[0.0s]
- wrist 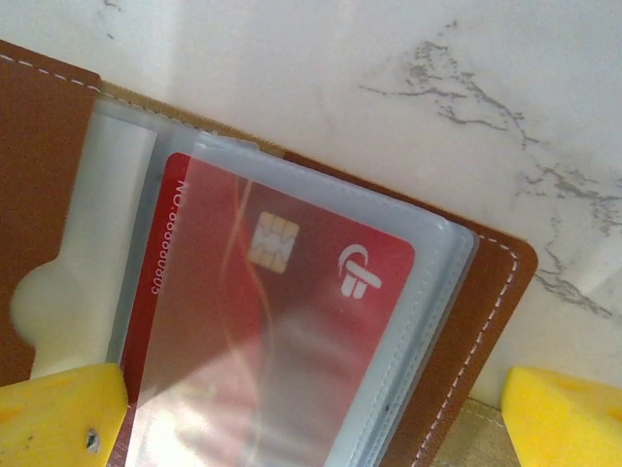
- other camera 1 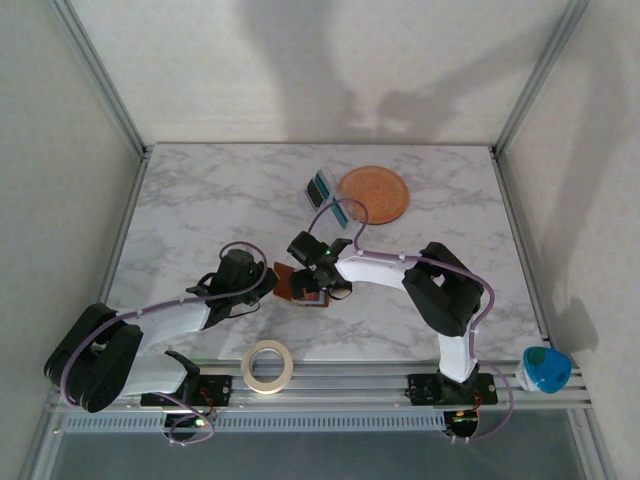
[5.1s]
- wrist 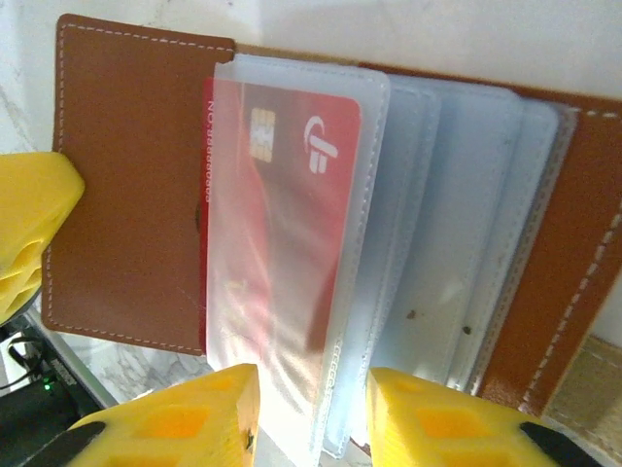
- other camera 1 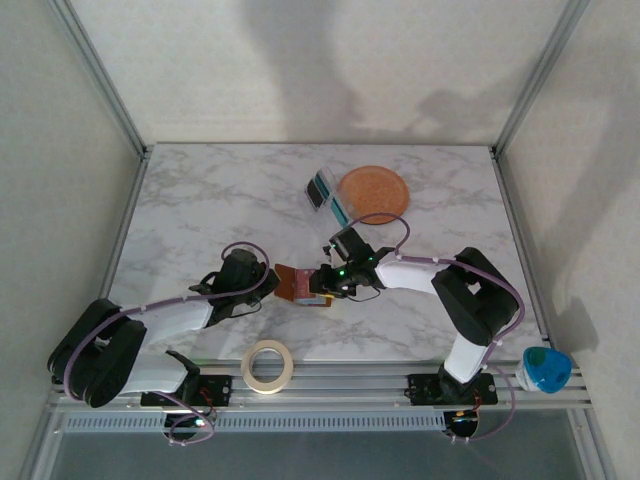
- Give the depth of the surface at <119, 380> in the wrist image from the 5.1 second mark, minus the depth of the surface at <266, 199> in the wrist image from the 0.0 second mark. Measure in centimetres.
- 18.8 centimetres
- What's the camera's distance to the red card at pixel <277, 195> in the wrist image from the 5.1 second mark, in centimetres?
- approx. 8.6 centimetres
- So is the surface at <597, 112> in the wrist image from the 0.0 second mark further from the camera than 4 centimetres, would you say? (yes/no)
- yes
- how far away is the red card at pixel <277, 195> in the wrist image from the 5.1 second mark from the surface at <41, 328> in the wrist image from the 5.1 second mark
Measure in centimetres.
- approx. 39.5 centimetres
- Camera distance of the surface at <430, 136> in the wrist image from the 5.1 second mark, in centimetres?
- approx. 7.2 centimetres
